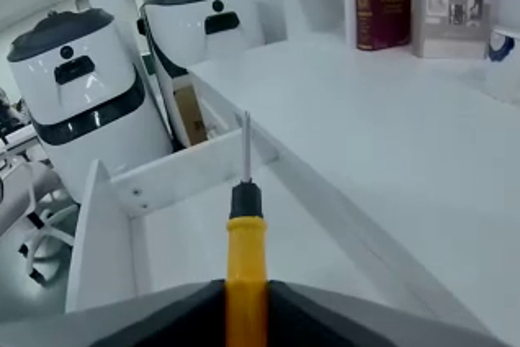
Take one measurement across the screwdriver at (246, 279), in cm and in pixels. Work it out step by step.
Real span: about 1.8 cm
Endpoints: (226, 279), (267, 279)
Apparent span = 267 - 226 = 41 px
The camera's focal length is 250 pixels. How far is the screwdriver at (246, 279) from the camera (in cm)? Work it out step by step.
Distance from the camera = focal length * real span / apparent span = 250 * 1.8 / 41 = 11.0 cm
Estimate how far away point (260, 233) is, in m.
0.116
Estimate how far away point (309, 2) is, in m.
0.747
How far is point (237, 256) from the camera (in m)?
0.110
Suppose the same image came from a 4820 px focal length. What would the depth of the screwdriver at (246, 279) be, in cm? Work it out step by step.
Distance from the camera = focal length * real span / apparent span = 4820 * 1.8 / 41 = 211.6 cm
